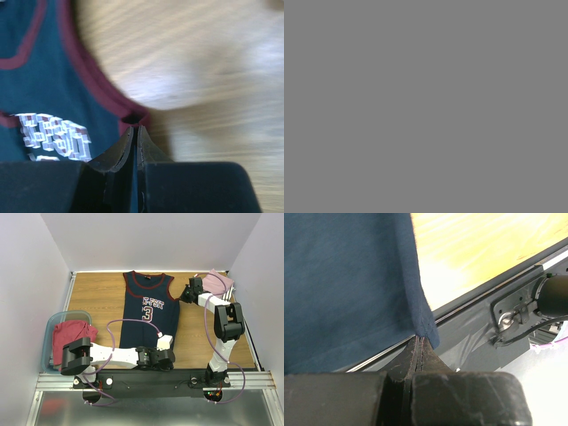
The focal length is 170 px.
- the navy hem at (422, 319) depth from viewpoint: 7.3 in
- additional distance pixel (475, 284) beyond pixel (323, 231): 3.0 in
- distance pixel (396, 219) to the navy hem at (422, 319): 4.1 in
